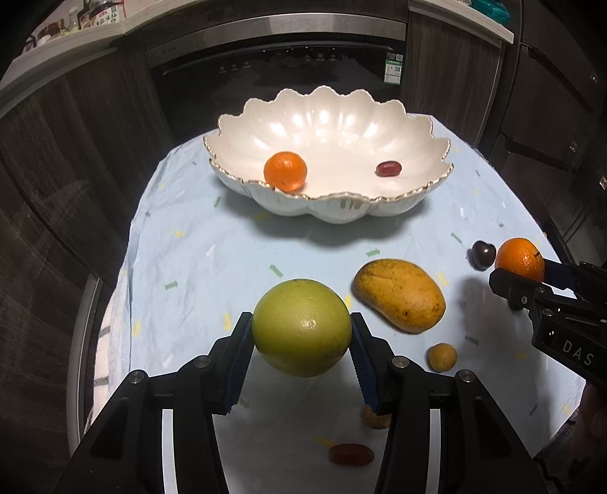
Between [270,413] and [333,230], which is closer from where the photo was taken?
[270,413]

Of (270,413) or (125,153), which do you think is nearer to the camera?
(270,413)

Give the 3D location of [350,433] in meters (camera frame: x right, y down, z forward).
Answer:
(0.034, 0.120, 0.124)

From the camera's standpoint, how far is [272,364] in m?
0.100

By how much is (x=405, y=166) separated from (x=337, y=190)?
102 millimetres

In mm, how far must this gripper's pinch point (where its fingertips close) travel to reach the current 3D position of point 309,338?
40

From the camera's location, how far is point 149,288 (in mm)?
194

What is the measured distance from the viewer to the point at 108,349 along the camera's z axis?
0.521 feet

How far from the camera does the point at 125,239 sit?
37.1 cm

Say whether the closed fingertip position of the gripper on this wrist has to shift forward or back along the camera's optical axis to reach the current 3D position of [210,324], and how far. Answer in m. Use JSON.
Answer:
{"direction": "forward", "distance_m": 0.045}

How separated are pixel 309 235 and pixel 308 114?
8.77 inches

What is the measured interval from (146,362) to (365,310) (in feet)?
0.624

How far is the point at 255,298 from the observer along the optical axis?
0.188m

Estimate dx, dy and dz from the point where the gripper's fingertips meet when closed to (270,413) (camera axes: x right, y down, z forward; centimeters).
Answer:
(-2.0, 7.3, 0.6)

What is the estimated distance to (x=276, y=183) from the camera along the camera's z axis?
22.9 centimetres

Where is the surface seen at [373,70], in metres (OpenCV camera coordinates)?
(0.168, -0.428, 0.390)

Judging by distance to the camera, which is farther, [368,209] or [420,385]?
[368,209]

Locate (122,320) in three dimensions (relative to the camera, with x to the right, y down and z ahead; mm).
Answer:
(-172, 61, 173)

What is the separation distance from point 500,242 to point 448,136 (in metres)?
0.248

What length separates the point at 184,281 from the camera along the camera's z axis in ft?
0.652

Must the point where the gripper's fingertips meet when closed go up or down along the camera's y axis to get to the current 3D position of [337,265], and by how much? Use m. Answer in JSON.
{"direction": "up", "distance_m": 0.029}

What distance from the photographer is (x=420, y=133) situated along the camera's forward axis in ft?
0.817

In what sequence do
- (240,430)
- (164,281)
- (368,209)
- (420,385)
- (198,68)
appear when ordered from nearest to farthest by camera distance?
1. (420,385)
2. (240,430)
3. (368,209)
4. (164,281)
5. (198,68)

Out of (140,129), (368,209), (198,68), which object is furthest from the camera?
(140,129)

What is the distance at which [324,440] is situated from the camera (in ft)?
0.403

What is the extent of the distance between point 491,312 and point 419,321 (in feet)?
0.318

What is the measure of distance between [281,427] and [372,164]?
0.298 meters
